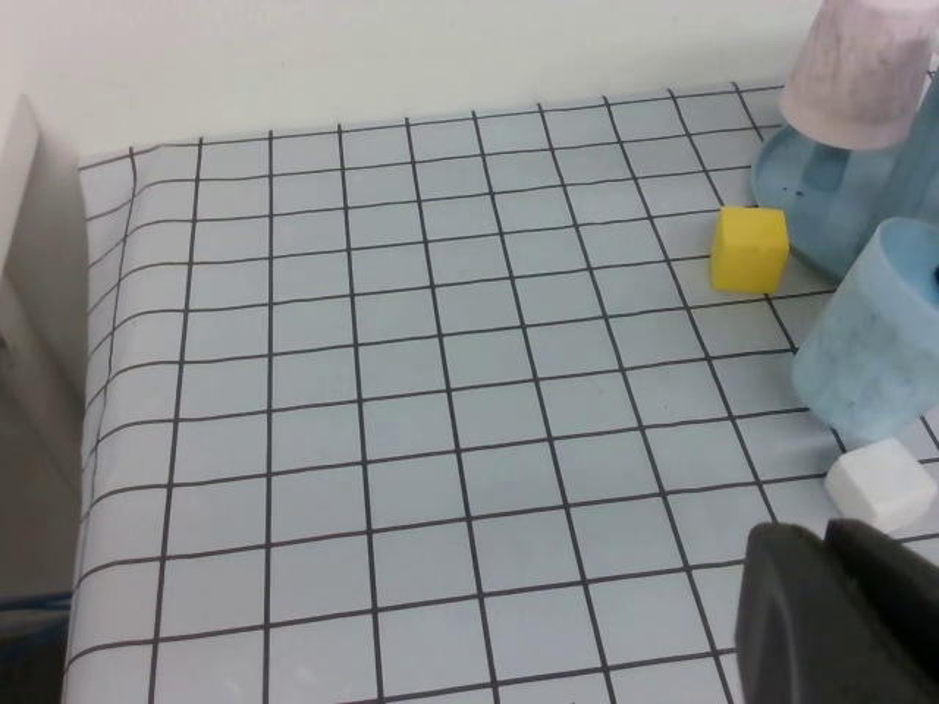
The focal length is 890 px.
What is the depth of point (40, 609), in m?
1.187
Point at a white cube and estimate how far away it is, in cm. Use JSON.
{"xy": [881, 486], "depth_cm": 44.2}
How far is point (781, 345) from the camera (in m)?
0.538
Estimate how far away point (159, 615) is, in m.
0.427
